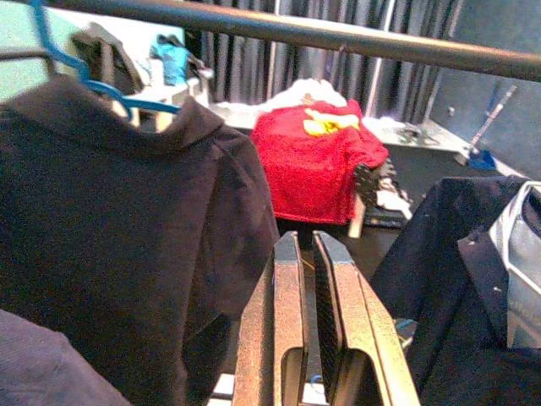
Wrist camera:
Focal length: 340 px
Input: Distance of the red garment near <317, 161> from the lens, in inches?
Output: 47 in
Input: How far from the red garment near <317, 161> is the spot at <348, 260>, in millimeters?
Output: 1136 mm
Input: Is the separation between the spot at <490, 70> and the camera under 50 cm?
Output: yes
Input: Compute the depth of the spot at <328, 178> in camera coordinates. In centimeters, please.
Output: 117 cm
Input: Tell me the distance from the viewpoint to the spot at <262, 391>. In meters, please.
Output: 0.06 m
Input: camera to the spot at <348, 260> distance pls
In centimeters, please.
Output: 9 cm
